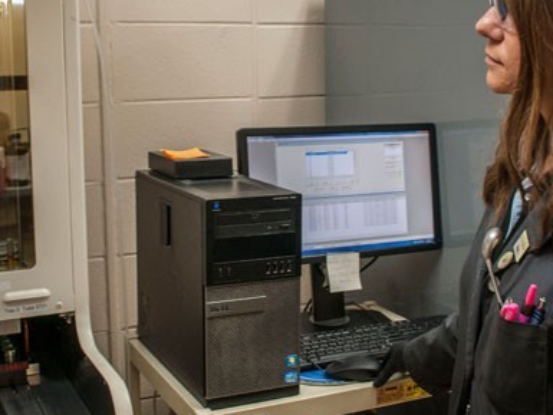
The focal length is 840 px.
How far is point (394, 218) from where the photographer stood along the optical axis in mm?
2246

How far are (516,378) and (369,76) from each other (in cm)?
132

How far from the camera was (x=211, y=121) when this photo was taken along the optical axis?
237 centimetres

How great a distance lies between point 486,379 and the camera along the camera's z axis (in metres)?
1.26

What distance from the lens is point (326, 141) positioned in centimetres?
214

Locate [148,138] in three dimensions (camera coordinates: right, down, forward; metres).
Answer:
(-0.35, -0.19, 2.29)

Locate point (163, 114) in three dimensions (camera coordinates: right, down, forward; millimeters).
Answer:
(-314, -259, 2301)

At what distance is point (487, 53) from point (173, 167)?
76 centimetres

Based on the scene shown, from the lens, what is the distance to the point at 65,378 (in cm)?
175

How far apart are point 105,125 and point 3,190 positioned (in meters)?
0.58

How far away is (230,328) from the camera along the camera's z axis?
165cm

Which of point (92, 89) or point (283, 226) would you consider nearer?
point (283, 226)

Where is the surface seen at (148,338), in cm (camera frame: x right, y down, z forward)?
(-31, 32, 203)

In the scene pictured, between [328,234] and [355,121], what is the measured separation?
1.45ft

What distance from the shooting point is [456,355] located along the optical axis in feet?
5.30

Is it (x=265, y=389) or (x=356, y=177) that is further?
(x=356, y=177)

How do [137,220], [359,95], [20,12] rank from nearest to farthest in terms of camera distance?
[20,12], [137,220], [359,95]

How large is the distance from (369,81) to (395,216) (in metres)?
0.40

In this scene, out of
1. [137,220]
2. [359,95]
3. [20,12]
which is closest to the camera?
[20,12]

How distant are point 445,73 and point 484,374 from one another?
1.02 meters

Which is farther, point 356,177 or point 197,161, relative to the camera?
point 356,177

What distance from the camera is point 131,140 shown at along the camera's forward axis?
2267 millimetres

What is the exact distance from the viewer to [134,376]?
2.20m
